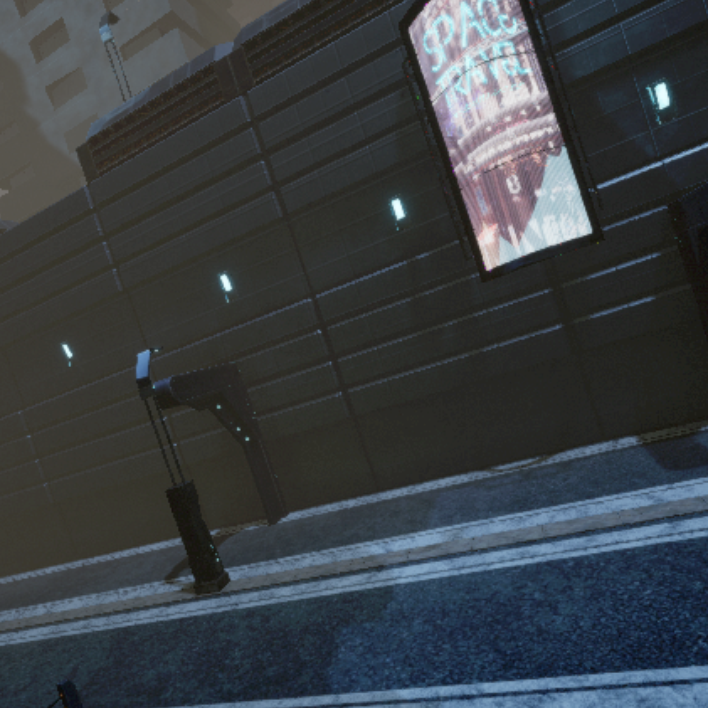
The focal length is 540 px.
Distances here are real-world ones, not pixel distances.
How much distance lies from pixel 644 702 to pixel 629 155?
11.6 meters

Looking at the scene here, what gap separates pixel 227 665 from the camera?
8238 mm

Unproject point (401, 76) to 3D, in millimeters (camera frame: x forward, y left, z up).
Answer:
(14099, -1104, 6949)

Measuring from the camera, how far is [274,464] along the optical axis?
1631cm

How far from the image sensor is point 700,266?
11999 mm

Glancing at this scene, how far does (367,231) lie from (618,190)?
5.95m

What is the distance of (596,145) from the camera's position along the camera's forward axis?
13338mm

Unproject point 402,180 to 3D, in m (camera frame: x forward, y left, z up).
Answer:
(14.53, -1.20, 4.50)

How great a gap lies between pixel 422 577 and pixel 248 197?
36.9ft

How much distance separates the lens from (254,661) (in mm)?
8115

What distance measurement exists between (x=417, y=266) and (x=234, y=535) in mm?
9390

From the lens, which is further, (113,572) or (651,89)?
(113,572)

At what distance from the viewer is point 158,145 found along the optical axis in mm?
16057

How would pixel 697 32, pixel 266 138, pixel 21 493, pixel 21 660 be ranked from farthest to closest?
pixel 21 493
pixel 266 138
pixel 697 32
pixel 21 660

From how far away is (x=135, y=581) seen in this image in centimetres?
1413

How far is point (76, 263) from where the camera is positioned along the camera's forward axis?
17.3 meters

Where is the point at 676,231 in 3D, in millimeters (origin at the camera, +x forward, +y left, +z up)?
(12812, -7091, 2678)

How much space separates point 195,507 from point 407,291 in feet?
25.1

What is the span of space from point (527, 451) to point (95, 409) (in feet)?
45.9

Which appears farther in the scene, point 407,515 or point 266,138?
point 266,138

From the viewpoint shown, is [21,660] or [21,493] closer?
[21,660]

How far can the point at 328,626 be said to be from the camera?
856cm

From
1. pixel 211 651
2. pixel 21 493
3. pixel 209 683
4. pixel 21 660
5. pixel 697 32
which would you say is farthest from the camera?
pixel 21 493
